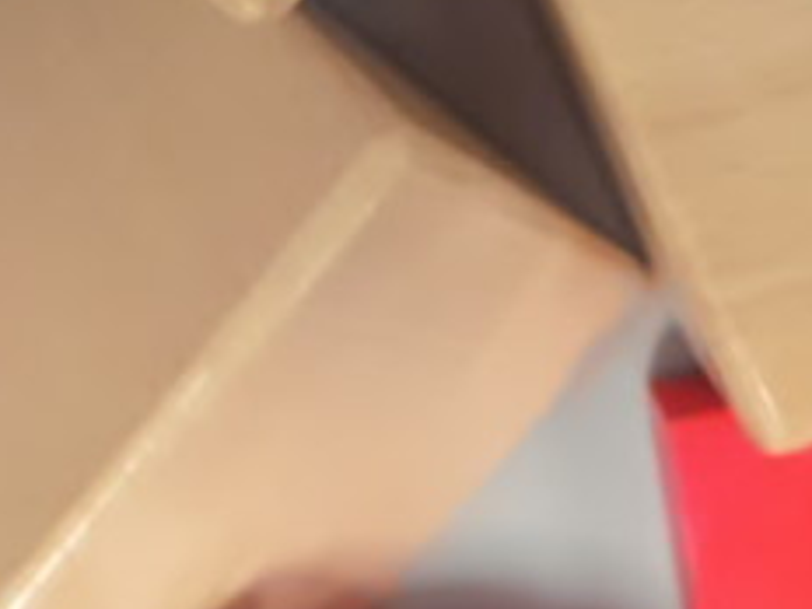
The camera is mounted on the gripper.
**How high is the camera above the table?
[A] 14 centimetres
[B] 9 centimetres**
[A]

